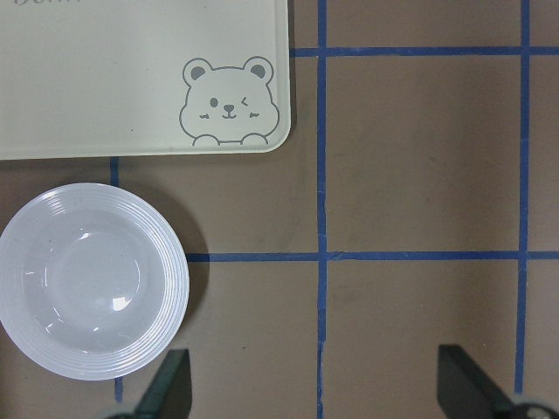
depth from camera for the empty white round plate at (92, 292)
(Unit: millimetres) The camera is 480 mm from the empty white round plate at (92, 292).
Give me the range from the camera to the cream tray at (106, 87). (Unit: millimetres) I'd estimate 471 mm.
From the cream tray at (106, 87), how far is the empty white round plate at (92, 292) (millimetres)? Roughly 243 mm in a straight line.
